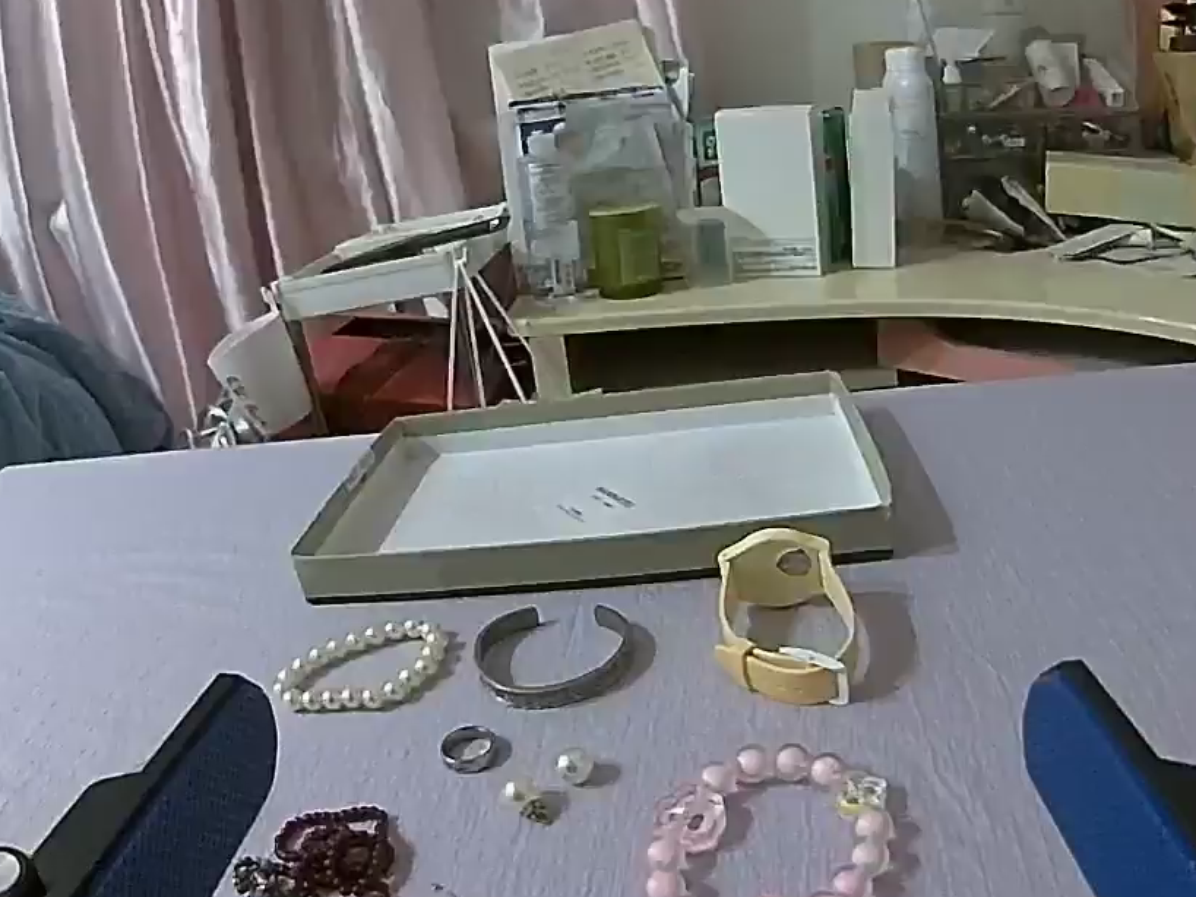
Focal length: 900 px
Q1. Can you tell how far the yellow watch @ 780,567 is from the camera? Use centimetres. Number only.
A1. 36.9

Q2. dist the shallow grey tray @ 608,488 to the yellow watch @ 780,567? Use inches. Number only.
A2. 6.4

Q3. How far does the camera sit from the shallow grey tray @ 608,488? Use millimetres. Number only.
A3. 512

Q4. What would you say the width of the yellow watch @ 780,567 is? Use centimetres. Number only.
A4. 5.8

